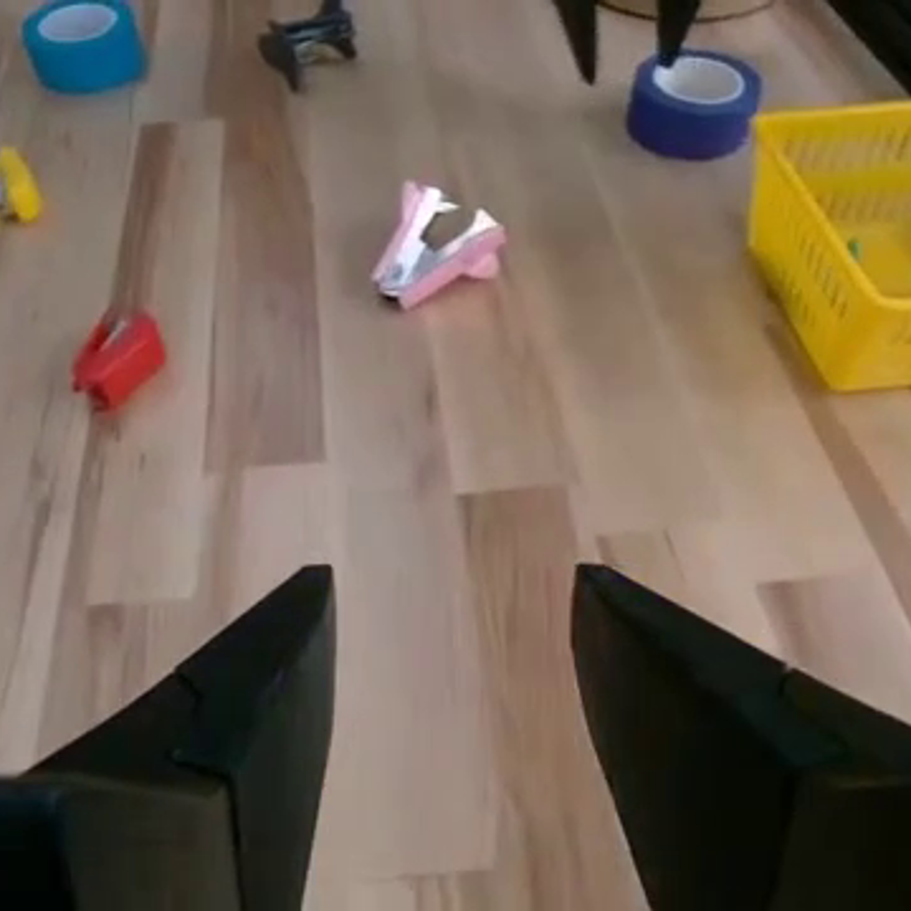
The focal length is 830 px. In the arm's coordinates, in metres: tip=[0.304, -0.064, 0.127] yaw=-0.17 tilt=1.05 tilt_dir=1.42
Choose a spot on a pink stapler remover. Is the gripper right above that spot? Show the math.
Pink stapler remover: pixel (418, 266)
Where the gripper would land: (446, 861)
Gap right in the picture ≈ -0.003 m
Gap up in the picture ≈ 0.222 m
Picture right, in the arm's axes = (cos(yaw), sin(yaw)) = (cos(-0.17), sin(-0.17)) = (0.986, -0.169)
Picture up, in the arm's axes = (-sin(yaw), cos(yaw)) = (0.169, 0.986)
Move = gap right × picture right + gap up × picture up = -0.003 × (0.986, -0.169) + 0.222 × (0.169, 0.986) = (0.035, 0.219) m
Goal = tip + move = (0.304, -0.064) + (0.035, 0.219) = (0.339, 0.155) m
Length of the move = √(0.035² + 0.219²) = 0.222 m
Lined up (within 0.02 m)? 0.222 ≥ 0.02, so no
